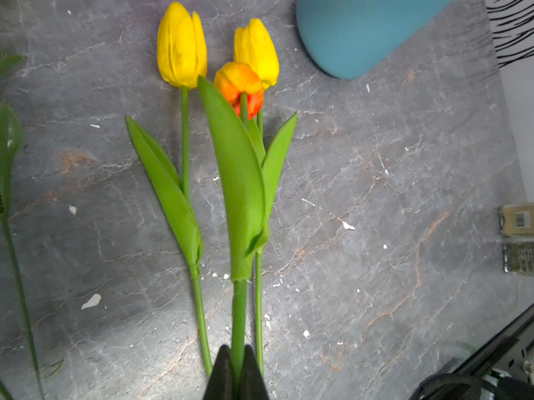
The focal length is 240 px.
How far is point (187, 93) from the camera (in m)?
0.17
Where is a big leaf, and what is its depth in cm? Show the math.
Location: (177, 209)
Edge pixels: (141, 127), (200, 259)
Apparent size = sqrt((200 - 141)^2 + (259 - 127)^2) = 145 px
True size: about 9.5 cm
Distance from the camera = focal length * true size / apparent size = 240 * 9.5 / 145 = 15.7 cm
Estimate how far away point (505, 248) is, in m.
0.35
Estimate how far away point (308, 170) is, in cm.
22.4
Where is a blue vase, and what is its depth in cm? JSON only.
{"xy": [351, 31], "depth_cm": 19.7}
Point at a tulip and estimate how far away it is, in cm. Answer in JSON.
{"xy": [237, 79], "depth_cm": 15.5}
